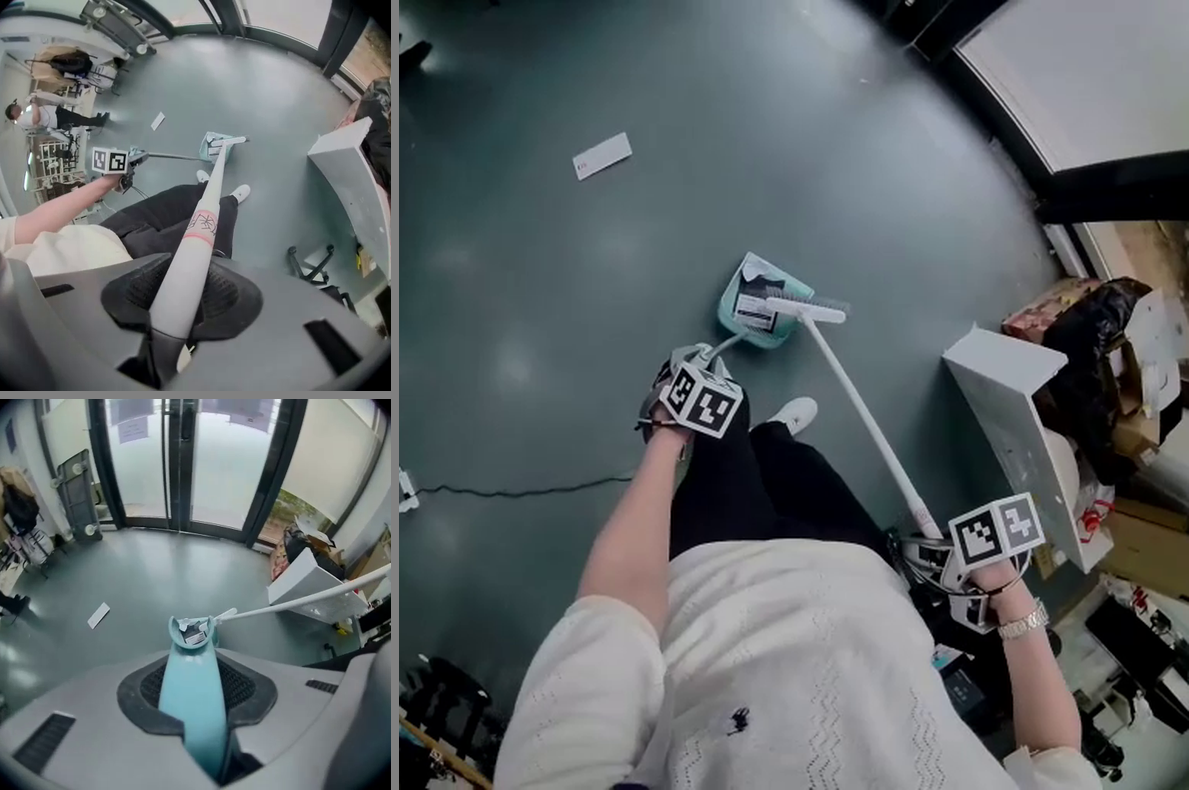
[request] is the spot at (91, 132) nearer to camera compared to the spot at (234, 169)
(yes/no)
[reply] no
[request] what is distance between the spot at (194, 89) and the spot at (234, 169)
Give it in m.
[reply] 0.835 m
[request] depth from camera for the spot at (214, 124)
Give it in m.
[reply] 0.893 m
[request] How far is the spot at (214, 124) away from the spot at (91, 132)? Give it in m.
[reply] 3.076 m
